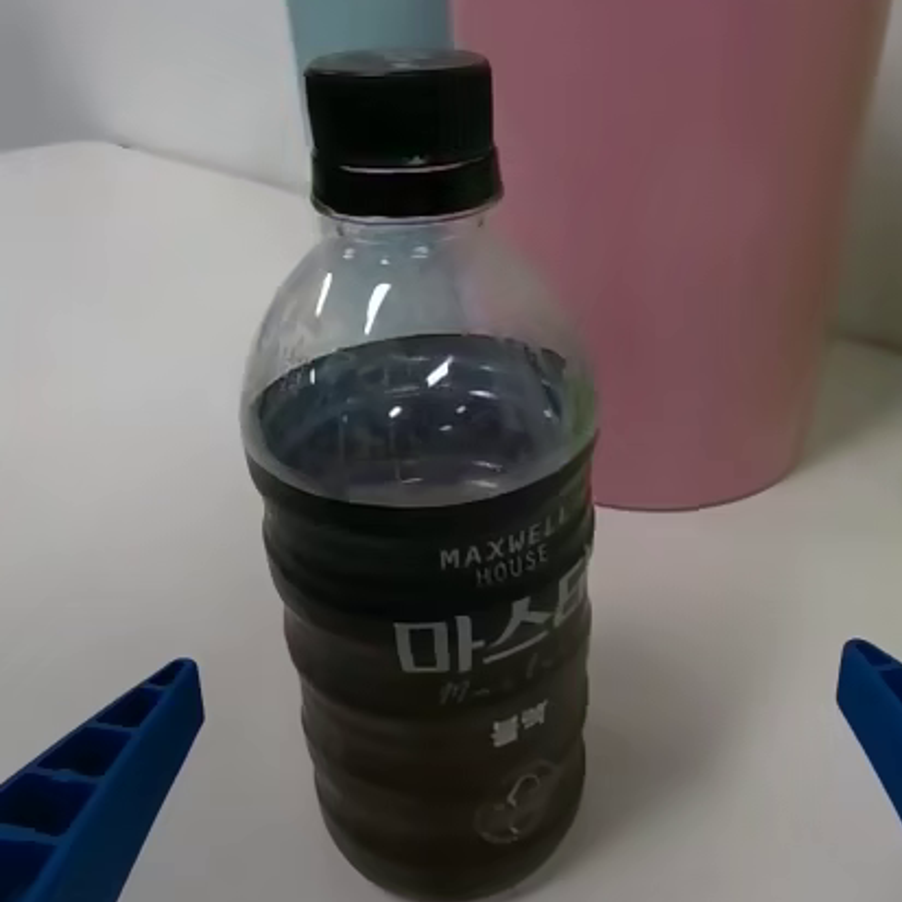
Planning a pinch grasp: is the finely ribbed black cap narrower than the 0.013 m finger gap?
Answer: No
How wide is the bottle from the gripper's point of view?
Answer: 0.061 m
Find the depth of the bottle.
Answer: 0.140 m
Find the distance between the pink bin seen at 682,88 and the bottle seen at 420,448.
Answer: 0.170 m
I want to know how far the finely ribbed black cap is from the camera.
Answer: 0.129 m
